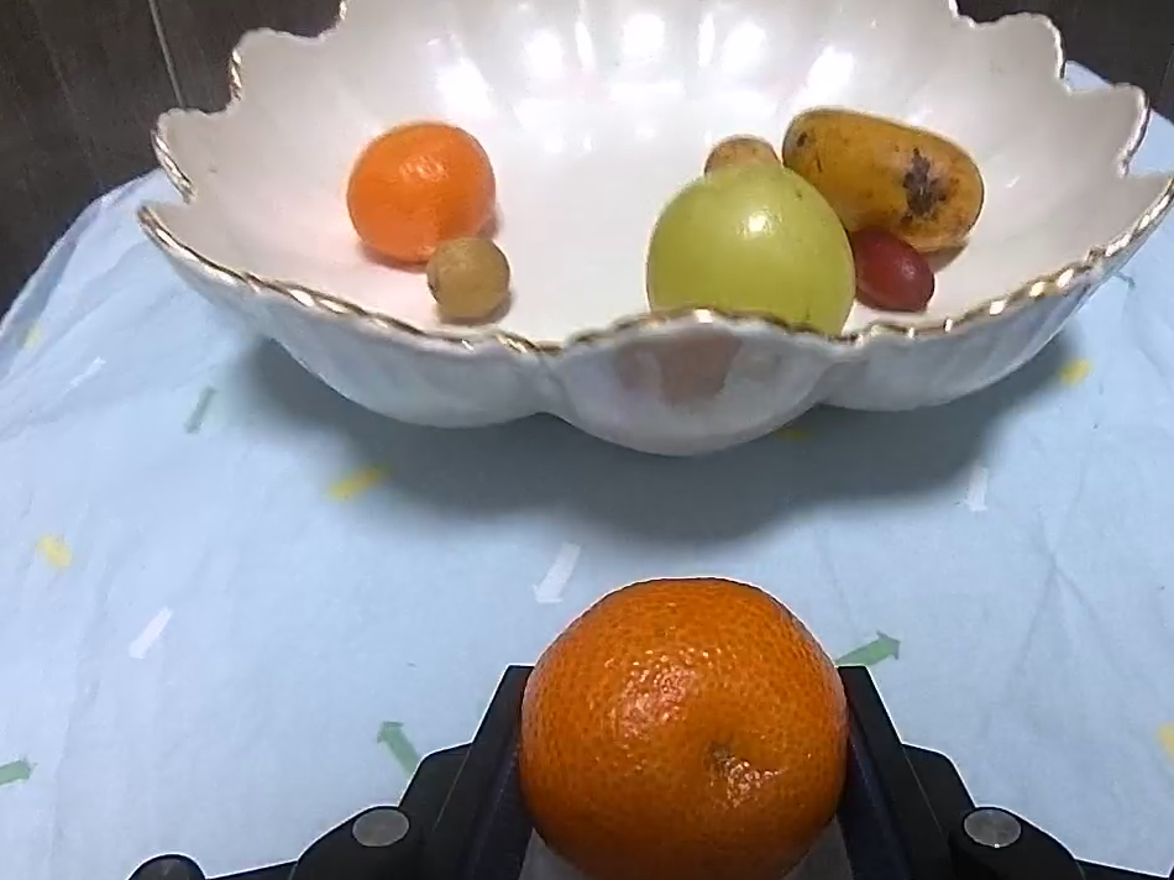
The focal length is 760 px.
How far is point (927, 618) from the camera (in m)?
0.148
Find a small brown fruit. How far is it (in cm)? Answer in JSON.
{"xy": [470, 273], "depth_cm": 18.1}
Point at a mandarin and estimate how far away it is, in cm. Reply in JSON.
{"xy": [682, 719], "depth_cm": 8.7}
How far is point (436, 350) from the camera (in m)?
0.109
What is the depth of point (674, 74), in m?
0.279
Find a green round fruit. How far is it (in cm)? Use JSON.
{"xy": [751, 240], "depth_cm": 15.2}
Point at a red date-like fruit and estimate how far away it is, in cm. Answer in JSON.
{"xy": [895, 278], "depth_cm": 18.7}
